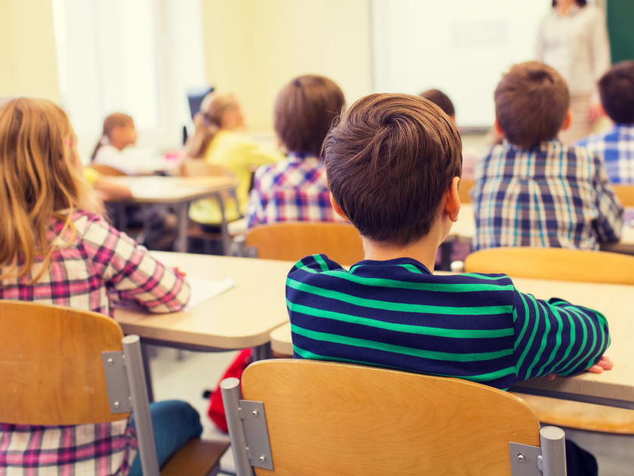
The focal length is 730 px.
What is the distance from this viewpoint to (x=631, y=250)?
2.10m

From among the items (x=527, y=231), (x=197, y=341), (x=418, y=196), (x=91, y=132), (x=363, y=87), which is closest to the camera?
(x=418, y=196)

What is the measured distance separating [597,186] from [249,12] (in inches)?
219

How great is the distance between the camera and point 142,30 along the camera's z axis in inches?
249

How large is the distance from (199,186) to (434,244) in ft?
9.46

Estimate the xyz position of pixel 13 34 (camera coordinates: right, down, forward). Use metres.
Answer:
(-1.96, -1.31, 4.63)

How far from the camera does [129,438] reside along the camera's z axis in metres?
1.44

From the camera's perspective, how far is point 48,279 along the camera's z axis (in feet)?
4.71

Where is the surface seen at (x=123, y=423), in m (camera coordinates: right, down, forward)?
(-0.38, 0.37, 1.43)

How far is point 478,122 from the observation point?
6361 mm

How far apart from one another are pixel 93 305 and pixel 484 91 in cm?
533

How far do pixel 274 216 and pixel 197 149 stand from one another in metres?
2.07

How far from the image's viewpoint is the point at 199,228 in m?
4.21

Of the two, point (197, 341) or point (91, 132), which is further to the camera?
point (91, 132)

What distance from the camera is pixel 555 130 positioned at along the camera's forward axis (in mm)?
2118

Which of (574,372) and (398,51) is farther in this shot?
(398,51)

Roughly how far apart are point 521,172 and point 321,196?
63cm

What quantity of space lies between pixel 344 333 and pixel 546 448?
297 mm

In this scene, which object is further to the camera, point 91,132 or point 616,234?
point 91,132

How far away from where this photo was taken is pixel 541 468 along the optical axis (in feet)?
2.69

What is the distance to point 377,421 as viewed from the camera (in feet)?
2.93

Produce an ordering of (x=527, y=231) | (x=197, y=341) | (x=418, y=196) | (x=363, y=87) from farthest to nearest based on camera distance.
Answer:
1. (x=363, y=87)
2. (x=527, y=231)
3. (x=197, y=341)
4. (x=418, y=196)

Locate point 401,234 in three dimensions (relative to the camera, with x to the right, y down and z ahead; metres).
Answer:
(0.12, 0.00, 1.02)
